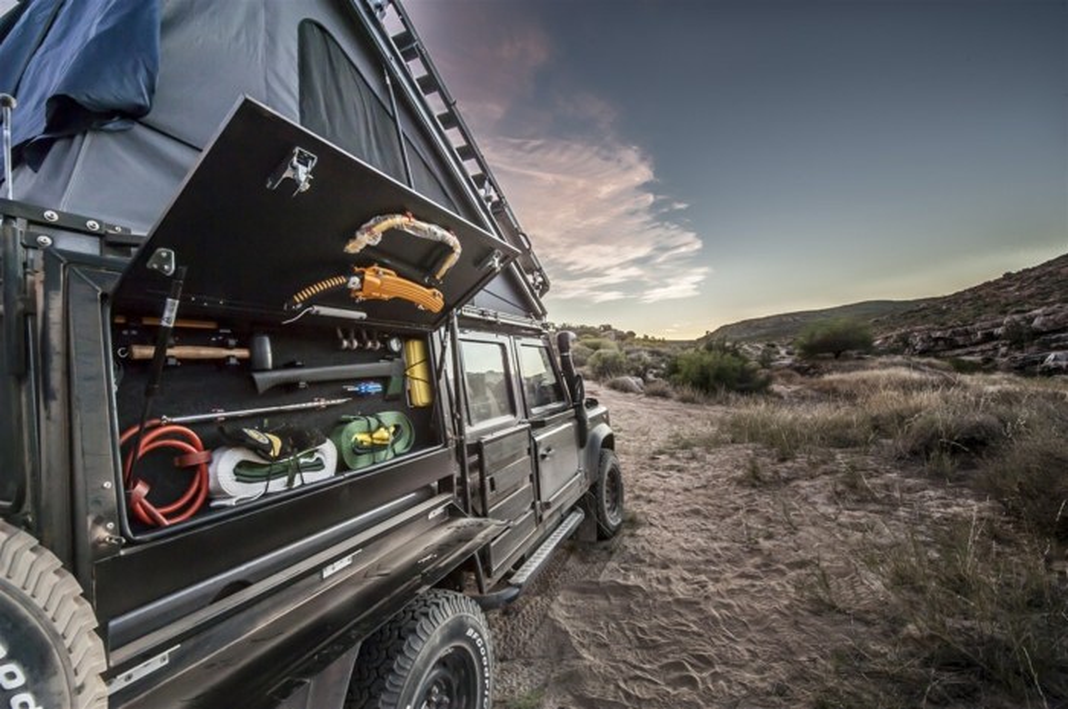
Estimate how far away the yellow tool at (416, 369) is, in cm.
239.3
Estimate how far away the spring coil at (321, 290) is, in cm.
168.6
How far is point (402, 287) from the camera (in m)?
1.83
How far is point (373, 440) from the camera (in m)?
2.06
